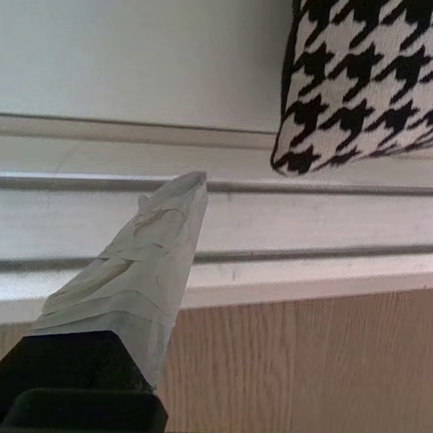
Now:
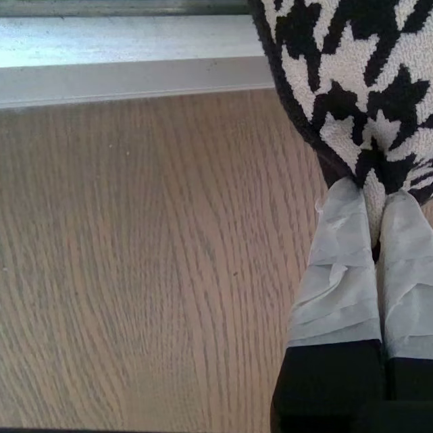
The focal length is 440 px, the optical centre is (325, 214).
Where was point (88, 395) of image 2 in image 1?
out of view
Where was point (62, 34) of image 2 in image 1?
[56, 281]
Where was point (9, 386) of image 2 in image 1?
out of view
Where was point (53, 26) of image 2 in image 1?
[50, 276]
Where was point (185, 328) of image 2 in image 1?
out of view
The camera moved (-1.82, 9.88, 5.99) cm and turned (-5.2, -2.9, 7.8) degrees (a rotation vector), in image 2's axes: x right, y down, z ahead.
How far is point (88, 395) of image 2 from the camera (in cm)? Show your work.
In image 1: out of view, so can't triangulate
Depth ~ 26.2 cm
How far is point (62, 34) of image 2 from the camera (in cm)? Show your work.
In image 1: (56, 281)
Lens distortion: small
Without the rotation = (56, 281) rotated by (5.2, 2.9, -7.8) degrees = (97, 272)
Shift in y = 272 - 34 = 238 px
Pixels from centre = 272 - 214 = 58 px
Depth = (focal length * move down - pixels from centre * move ahead) / shift = (440 * 9.88 - 58 * 5.99) / 238 = (4347.2 - 347.42) / 238 = 3999.78 / 238 = 16.8 cm
